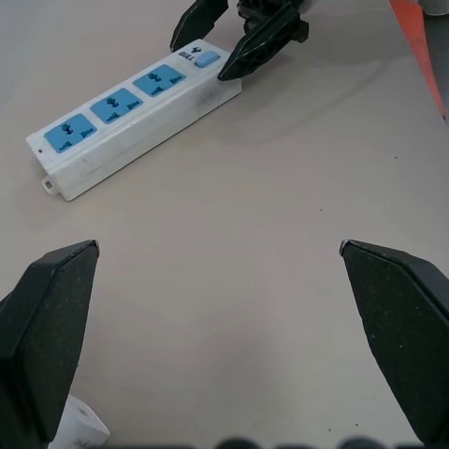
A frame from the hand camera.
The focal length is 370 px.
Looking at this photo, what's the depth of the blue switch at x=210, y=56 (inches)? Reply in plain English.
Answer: The range from the camera to the blue switch at x=210, y=56 is 11.3 inches.
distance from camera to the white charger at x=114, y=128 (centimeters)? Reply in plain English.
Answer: The camera is separated from the white charger at x=114, y=128 by 26.3 centimeters.
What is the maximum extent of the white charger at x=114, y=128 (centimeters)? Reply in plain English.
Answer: The overall length of the white charger at x=114, y=128 works out to 15.4 centimeters.
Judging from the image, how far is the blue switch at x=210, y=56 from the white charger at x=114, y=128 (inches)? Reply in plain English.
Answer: The vector from the blue switch at x=210, y=56 to the white charger at x=114, y=128 has a length of 3.9 inches.
